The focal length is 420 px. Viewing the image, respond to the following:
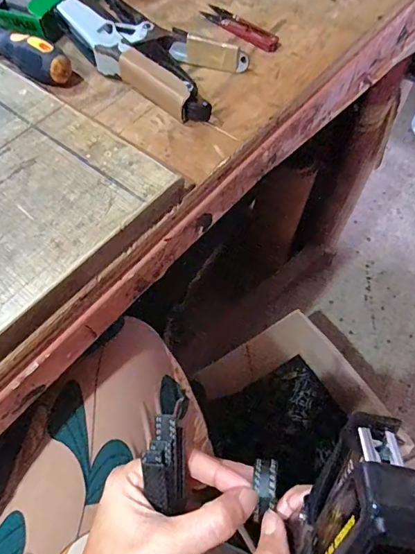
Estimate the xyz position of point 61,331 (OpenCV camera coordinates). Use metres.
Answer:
(-0.100, 0.037, 0.283)

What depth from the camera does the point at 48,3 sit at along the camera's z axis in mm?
407

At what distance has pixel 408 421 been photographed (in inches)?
40.09

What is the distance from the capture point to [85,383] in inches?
14.57

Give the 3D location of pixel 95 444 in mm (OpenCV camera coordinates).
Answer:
(-95, 143, 354)

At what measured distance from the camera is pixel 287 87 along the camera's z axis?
0.383 metres

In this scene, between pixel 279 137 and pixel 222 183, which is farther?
pixel 279 137

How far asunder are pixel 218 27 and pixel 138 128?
0.168 m

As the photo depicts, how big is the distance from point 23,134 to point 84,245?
0.123 m

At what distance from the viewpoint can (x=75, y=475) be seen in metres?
0.342

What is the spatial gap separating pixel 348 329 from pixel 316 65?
2.745 feet

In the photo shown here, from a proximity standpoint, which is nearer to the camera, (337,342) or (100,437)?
(100,437)

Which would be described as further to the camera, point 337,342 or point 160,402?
point 337,342

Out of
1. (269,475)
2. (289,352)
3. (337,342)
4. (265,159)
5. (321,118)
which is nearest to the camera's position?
(269,475)

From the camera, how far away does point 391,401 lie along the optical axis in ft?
3.383

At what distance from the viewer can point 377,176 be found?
4.506 feet

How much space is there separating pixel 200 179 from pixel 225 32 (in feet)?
0.661

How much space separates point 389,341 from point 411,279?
0.214m

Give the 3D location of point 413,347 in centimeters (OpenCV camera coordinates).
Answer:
(53.8, 18.4, 108.7)

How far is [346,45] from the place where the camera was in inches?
16.41

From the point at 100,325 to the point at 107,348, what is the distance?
8.1 centimetres

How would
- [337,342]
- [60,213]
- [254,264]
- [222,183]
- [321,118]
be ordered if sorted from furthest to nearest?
[337,342]
[254,264]
[321,118]
[222,183]
[60,213]

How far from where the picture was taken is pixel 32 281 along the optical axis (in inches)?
10.19
